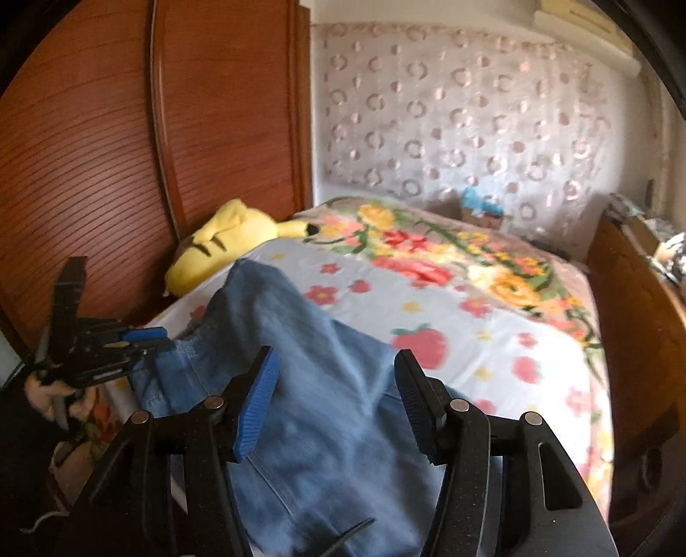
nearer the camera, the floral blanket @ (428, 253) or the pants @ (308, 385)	The pants
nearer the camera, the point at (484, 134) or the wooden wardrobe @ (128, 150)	The wooden wardrobe @ (128, 150)
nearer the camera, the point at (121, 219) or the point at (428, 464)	The point at (428, 464)
